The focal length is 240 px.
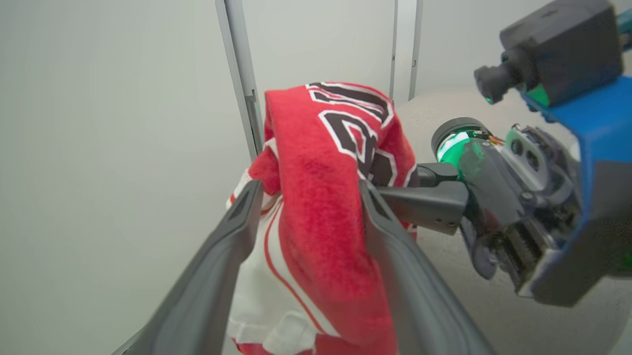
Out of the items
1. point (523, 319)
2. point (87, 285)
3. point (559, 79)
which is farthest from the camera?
point (87, 285)

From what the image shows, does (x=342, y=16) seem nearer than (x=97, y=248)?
No

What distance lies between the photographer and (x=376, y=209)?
0.283 ft

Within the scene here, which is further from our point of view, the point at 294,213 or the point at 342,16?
the point at 342,16

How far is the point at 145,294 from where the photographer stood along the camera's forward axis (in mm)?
535

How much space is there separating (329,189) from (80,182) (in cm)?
51.4

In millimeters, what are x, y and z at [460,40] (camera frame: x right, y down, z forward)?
(771, -685, 1239)

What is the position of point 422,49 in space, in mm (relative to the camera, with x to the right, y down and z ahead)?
(642, -715, 1409)

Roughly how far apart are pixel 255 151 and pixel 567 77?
0.693 m

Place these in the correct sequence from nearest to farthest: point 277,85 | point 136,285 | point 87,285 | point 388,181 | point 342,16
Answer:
1. point 388,181
2. point 87,285
3. point 136,285
4. point 277,85
5. point 342,16

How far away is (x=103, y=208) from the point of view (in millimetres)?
440

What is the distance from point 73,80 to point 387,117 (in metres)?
0.504

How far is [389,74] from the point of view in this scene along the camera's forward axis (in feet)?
4.793

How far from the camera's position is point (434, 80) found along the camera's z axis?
4.711 ft

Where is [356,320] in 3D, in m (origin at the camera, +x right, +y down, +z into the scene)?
(0.017, 0.062, 0.098)

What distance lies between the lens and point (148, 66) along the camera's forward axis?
1.488 feet

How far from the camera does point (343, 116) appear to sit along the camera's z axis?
110mm

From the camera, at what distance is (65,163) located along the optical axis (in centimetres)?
38.3

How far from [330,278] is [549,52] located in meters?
0.118

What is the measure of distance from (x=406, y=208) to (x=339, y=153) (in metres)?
0.064

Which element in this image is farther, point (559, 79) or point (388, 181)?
point (388, 181)

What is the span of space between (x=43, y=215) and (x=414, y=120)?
2.911 ft

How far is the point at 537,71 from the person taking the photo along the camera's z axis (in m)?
0.090
